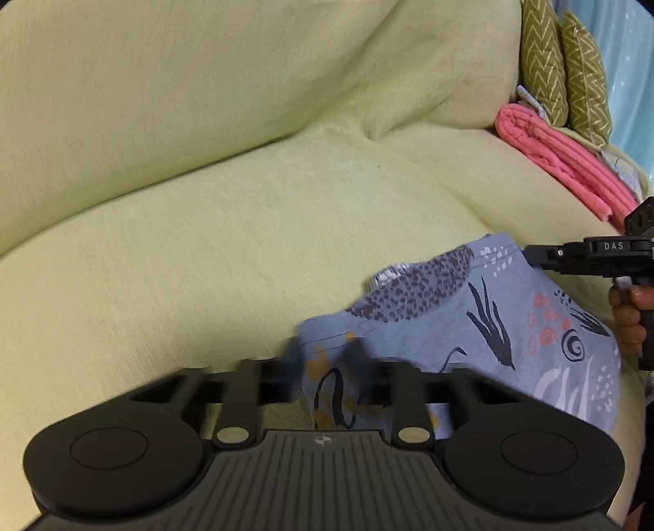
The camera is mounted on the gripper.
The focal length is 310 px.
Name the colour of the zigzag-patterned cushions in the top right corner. The cushions are green with a pale zigzag pattern.
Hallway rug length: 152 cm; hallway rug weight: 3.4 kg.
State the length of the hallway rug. The hallway rug is 152 cm long.
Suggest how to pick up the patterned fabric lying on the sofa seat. Pinch a raised fold and lift gently.
From where this photo was taken, how far away is the blue patterned garment at pixel 469,326? A rough figure will do. Measured from the camera, the blue patterned garment at pixel 469,326 is 17 centimetres away.
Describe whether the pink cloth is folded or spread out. The pink cloth is folded.
What's the camera's distance to the folded pink cloth at pixel 563,159? A rough figure will do. Relative to the camera, the folded pink cloth at pixel 563,159 sits at a depth of 48 centimetres.
